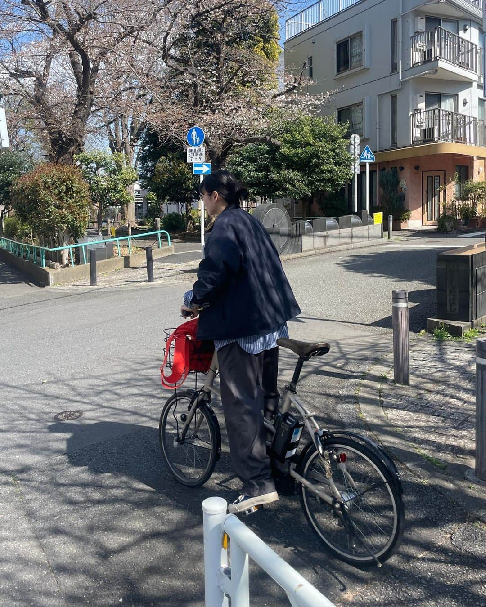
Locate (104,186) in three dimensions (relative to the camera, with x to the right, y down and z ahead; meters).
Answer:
(-4.87, -4.13, 20.19)

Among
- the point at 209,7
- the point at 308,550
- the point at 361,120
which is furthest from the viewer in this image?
the point at 361,120

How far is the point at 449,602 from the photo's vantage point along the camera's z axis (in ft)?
8.76

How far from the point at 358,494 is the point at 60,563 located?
1.63 meters

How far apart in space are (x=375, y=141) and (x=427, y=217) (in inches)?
174

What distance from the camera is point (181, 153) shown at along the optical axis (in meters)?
27.4

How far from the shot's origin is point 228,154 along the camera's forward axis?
24781mm

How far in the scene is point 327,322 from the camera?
888 centimetres

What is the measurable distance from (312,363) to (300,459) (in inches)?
143

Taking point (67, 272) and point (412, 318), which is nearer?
point (412, 318)

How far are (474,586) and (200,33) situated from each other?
23.2 meters

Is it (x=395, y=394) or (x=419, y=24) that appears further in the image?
(x=419, y=24)

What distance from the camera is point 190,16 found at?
19141mm

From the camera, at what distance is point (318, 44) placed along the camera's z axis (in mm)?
30109

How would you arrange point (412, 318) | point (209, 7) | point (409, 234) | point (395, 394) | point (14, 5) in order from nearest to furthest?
point (395, 394), point (412, 318), point (14, 5), point (209, 7), point (409, 234)

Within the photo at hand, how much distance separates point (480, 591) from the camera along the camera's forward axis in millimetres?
2734

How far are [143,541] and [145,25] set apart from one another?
54.7 feet

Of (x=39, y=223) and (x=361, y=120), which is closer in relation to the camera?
(x=39, y=223)

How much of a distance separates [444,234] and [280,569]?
74.2 feet

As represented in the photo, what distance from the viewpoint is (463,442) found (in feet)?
14.3

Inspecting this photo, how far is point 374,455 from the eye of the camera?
2.80 m

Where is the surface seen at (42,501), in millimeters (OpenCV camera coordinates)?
(-1306, 1288, 3732)

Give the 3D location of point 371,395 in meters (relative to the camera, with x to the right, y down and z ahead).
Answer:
(1.22, 0.87, 5.43)
